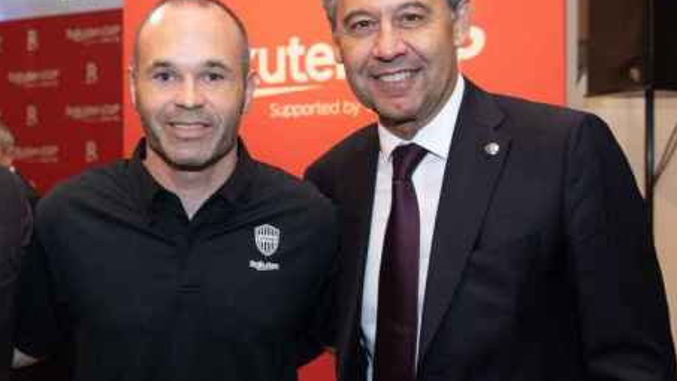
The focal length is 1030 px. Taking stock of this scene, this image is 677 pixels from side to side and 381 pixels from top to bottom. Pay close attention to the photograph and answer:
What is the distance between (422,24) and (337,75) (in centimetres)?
200

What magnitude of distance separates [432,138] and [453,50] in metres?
0.16

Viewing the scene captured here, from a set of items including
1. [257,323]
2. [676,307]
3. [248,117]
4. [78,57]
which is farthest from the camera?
[78,57]

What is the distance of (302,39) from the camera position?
12.8ft

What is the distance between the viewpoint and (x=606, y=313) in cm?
173

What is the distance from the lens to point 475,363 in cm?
174

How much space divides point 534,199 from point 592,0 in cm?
310

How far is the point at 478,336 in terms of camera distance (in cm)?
174

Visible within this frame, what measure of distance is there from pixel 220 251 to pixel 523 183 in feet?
1.71

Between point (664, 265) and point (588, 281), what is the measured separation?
3.72 metres

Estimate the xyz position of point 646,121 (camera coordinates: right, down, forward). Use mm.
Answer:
(1298, -293, 4655)

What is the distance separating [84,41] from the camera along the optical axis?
686 cm

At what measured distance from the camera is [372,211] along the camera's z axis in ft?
6.35

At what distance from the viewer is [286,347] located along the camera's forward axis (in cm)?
180

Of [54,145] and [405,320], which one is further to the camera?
[54,145]

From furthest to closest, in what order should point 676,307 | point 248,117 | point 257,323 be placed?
point 676,307
point 248,117
point 257,323

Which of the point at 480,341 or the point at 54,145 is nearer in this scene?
the point at 480,341

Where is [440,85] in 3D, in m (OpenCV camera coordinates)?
(0.18, -0.18, 1.87)

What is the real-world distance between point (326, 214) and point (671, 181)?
3.72 m

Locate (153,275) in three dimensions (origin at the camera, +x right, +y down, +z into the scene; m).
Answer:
(-0.31, 0.14, 1.70)

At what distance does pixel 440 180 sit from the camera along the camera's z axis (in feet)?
6.18

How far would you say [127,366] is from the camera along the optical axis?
5.48 ft

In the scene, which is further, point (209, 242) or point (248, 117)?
point (248, 117)
